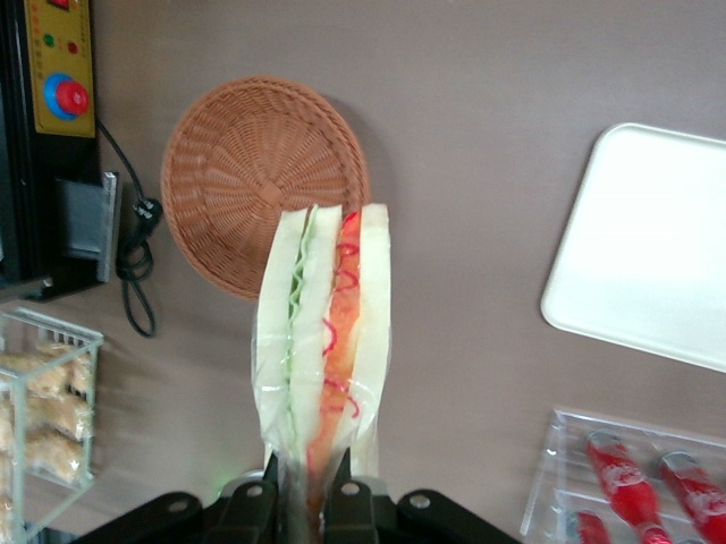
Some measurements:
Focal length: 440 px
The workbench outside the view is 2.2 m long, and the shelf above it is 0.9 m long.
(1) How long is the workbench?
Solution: 2.2 m
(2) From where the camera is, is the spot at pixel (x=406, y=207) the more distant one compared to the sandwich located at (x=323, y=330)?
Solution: yes
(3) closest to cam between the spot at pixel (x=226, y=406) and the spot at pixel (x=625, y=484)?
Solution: The spot at pixel (x=625, y=484), it seems.
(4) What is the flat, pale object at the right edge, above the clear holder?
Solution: A white tray
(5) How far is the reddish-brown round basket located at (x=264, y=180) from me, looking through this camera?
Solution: Its depth is about 0.607 metres.
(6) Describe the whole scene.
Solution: A black gripper holds a wrapped sandwich above a grey-brown surface, with a round wicker basket behind it. A white tray and a clear holder with red bottles are on the right. On the left are a black machine with a yellow control panel and a wire rack of wrapped food.
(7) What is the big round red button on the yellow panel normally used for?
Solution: Stopping the machine in an emergency
